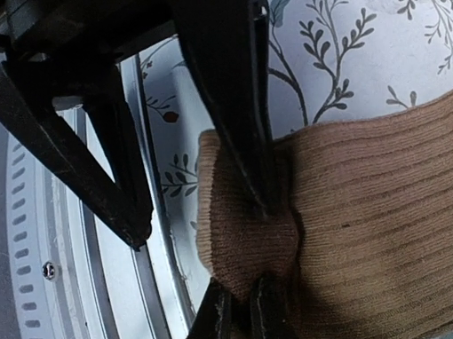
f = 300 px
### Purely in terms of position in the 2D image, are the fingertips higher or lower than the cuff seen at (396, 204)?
Lower.

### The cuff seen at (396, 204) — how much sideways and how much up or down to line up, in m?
0.050 metres to the right; 0.028 metres up.

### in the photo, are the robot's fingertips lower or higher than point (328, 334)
Higher.

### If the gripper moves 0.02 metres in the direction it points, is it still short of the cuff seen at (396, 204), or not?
No.

